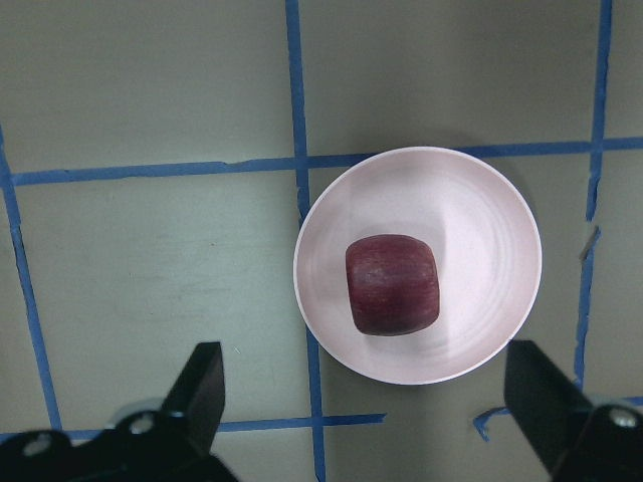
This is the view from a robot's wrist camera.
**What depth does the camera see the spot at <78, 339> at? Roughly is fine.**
I'd say 41 centimeters.

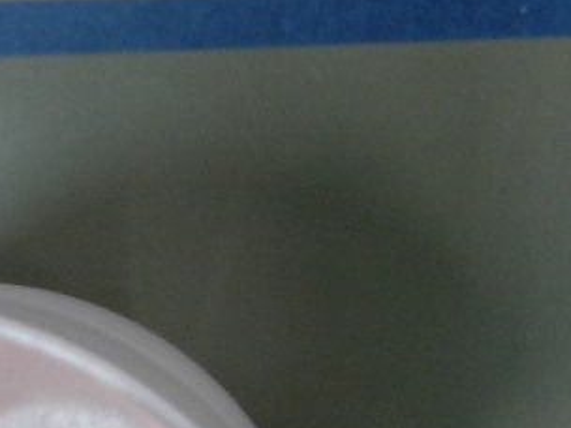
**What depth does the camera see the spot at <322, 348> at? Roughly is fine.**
I'd say 18 centimeters.

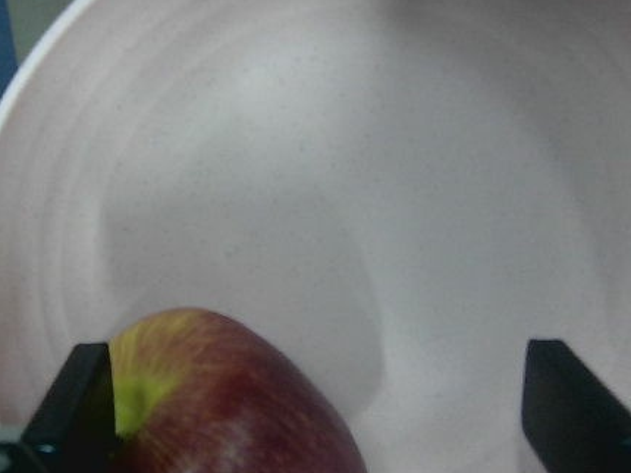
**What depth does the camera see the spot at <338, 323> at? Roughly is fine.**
I'd say 19 centimeters.

